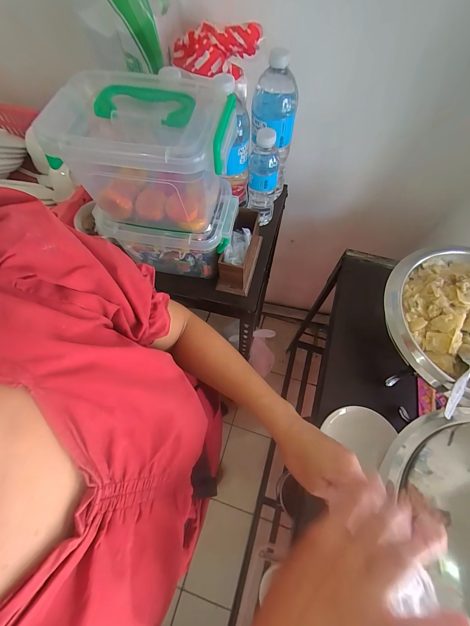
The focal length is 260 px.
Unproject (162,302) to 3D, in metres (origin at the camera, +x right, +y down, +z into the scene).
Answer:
(-0.082, -0.013, 0.294)

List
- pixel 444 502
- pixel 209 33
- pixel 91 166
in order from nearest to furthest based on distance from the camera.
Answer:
pixel 91 166
pixel 444 502
pixel 209 33

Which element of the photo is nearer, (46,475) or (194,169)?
(46,475)

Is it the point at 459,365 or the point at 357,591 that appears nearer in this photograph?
the point at 357,591

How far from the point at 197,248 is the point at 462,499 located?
52.1cm

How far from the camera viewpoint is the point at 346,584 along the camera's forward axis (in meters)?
0.195

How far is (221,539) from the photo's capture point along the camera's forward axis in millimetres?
1072

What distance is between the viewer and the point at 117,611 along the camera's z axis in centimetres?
16.3

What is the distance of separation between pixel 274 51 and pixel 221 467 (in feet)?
4.491

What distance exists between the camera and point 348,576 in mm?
198

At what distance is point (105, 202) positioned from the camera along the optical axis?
14.76 inches

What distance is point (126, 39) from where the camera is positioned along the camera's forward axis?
423mm

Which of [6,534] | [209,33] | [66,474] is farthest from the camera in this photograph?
[209,33]

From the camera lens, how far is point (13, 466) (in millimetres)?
141

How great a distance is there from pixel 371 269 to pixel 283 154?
0.341m

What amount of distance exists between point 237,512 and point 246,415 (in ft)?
1.254

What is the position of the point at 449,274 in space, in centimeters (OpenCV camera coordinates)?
(42.8, -7.9, 50.3)

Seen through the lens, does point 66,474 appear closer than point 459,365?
Yes

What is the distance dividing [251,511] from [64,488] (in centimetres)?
119.9

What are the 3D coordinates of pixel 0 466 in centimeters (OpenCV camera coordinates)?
(-12.1, 7.9, 13.6)

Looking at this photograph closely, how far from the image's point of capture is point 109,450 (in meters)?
0.185

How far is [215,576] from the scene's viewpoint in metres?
1.014
